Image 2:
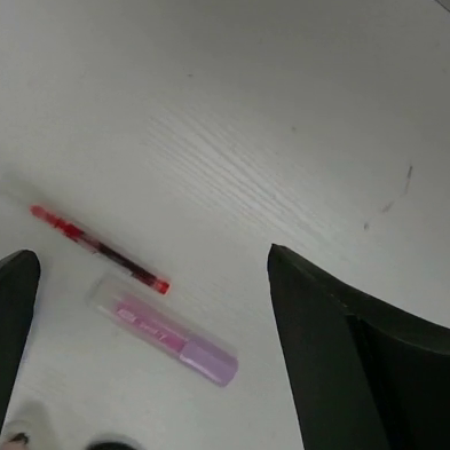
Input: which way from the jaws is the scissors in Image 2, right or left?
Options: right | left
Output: left
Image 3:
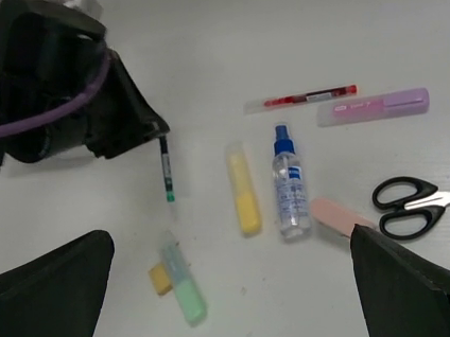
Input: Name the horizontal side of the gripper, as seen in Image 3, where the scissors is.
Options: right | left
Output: right
